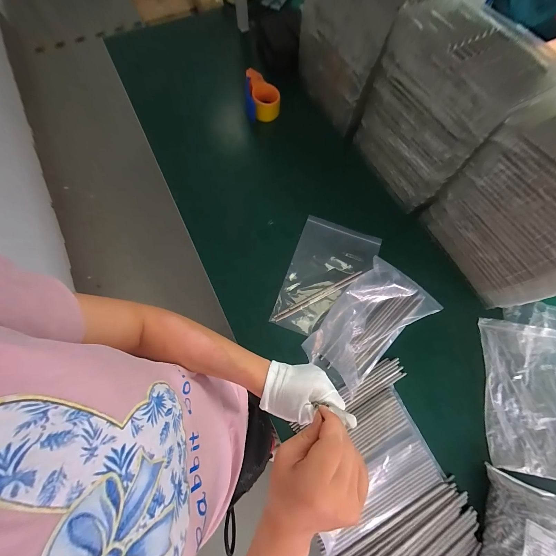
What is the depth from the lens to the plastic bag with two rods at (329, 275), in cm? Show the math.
Edge pixels: (345, 227), (305, 336)
Real size across the view ≈ 28.6 cm
Apparent size = √((345 − 305)² + (336 − 227)²) = 116 px
Focal length ≈ 240 px
Distance from the camera = focal length × real size ÷ apparent size = 240 × 28.6 ÷ 116 = 59.2 cm
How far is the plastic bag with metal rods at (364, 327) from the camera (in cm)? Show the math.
Edge pixels: (320, 368), (411, 279)
Real size across the view ≈ 27.7 cm
Apparent size = √((411 − 320)² + (368 − 279)²) = 127 px
Distance from the camera = focal length × real size ÷ apparent size = 240 × 27.7 ÷ 127 = 52.3 cm
